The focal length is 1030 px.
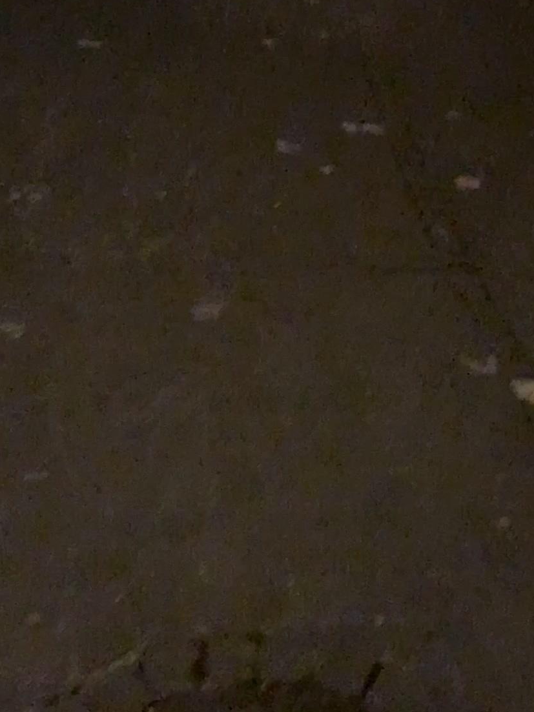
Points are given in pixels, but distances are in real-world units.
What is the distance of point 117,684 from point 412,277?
6.02 feet

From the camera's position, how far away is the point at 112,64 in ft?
14.9

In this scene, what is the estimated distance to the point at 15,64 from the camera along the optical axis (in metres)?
4.36

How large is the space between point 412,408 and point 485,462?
25cm

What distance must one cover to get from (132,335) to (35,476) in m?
0.63

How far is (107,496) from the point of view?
85.2 inches

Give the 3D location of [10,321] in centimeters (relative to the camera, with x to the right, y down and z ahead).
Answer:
(-67, -9, 274)

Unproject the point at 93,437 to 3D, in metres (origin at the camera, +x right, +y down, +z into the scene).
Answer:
(-0.39, 0.18, 2.33)

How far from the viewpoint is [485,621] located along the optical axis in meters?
1.97

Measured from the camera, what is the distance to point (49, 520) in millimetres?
2080

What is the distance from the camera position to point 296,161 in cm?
395

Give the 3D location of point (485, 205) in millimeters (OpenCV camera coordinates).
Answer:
(827, -569, 3818)

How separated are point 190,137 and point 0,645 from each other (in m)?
2.59

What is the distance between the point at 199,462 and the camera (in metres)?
2.30

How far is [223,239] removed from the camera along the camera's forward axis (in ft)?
10.8

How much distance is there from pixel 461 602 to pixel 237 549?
45cm

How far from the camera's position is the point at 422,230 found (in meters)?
3.58
